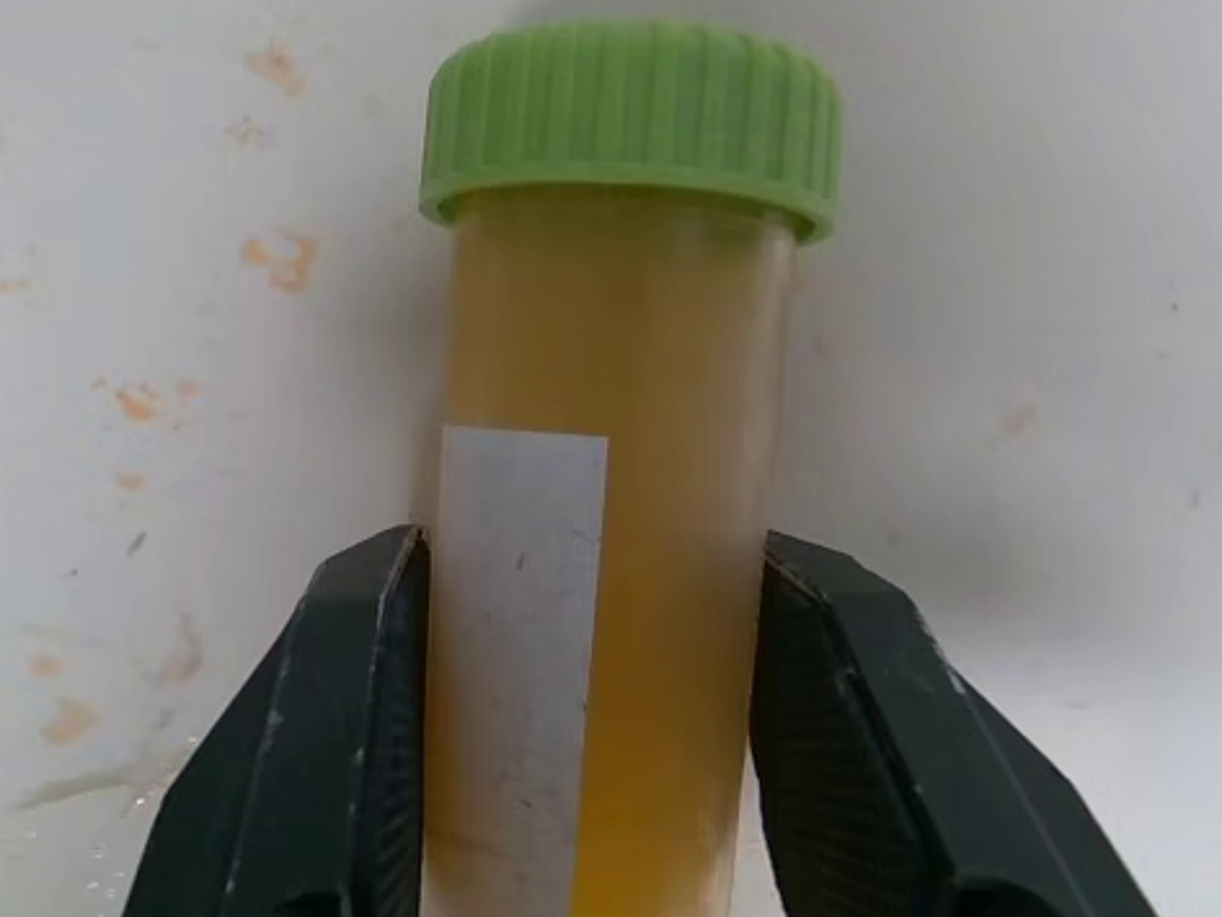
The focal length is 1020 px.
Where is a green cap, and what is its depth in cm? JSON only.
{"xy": [678, 107], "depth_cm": 7.5}
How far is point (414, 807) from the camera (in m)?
0.082
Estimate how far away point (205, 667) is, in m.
0.114
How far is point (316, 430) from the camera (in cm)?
11.0
